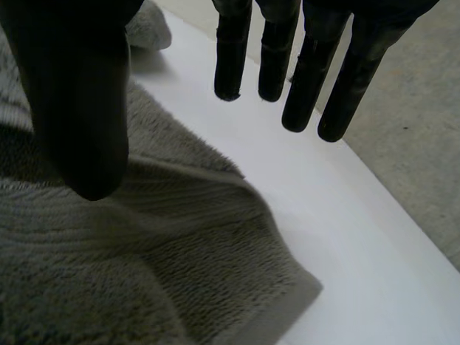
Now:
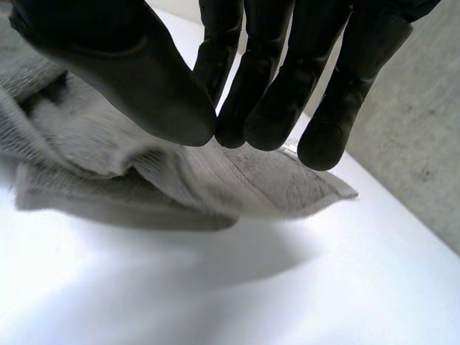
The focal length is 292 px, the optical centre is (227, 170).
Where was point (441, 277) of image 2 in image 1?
out of view
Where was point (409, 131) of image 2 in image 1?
out of view
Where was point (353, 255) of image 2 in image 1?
out of view
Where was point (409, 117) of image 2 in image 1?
out of view
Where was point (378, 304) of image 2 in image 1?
out of view
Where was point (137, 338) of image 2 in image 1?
out of view
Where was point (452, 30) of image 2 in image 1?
out of view
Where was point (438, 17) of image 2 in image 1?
out of view
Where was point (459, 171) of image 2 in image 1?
out of view
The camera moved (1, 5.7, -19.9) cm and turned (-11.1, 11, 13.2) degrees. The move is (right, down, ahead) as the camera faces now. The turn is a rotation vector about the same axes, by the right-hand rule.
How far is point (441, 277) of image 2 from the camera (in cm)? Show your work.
Match in image 1: out of view, so can't triangulate
Depth by eye ≈ 45.4 cm
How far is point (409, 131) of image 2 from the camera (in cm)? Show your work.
Match in image 1: out of view, so can't triangulate
Depth by eye ≈ 58.7 cm
